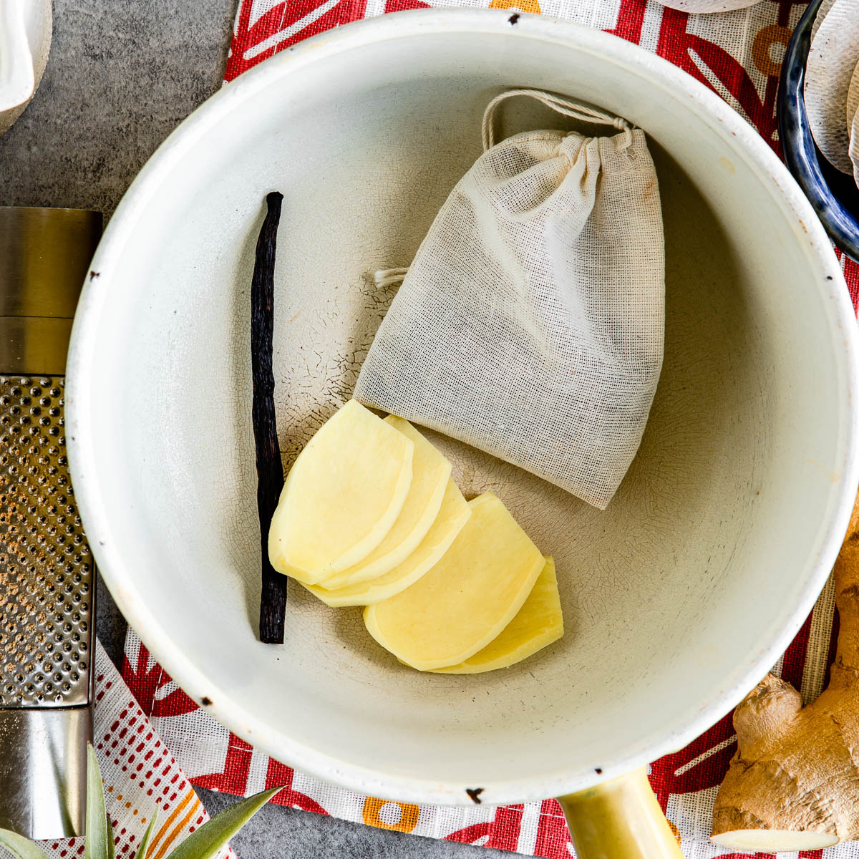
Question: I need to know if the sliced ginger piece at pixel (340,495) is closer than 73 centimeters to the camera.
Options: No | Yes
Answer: Yes

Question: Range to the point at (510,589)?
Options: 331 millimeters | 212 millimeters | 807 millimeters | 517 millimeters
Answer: 331 millimeters

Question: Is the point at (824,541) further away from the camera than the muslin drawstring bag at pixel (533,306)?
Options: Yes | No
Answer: No

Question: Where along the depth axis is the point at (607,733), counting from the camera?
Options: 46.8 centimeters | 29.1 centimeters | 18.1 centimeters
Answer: 29.1 centimeters

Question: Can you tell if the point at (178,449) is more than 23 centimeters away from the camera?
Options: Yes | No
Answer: Yes

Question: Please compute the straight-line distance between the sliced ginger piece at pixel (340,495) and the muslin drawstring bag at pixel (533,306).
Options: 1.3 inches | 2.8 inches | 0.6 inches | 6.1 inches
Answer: 2.8 inches

